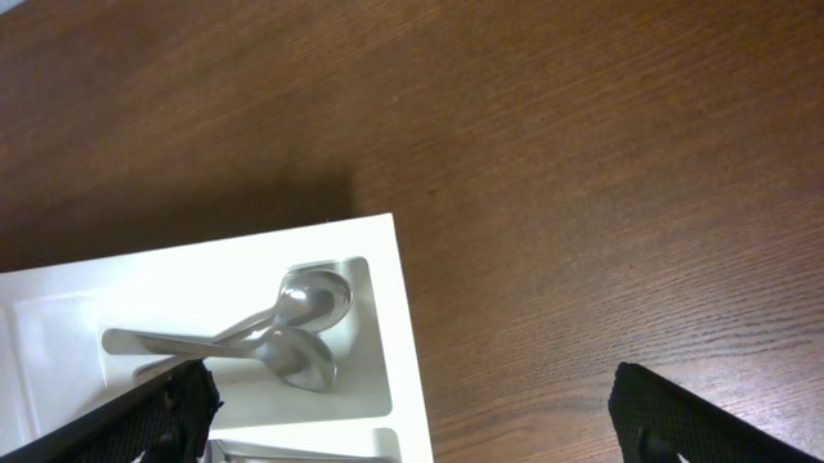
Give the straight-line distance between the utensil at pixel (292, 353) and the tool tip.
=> Looks like 20.3 centimetres.
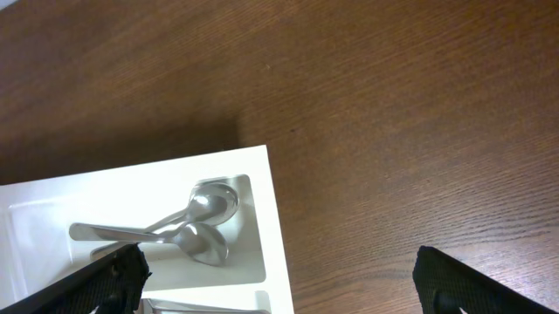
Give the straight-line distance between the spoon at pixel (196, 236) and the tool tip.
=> Looks like 20.3 centimetres.
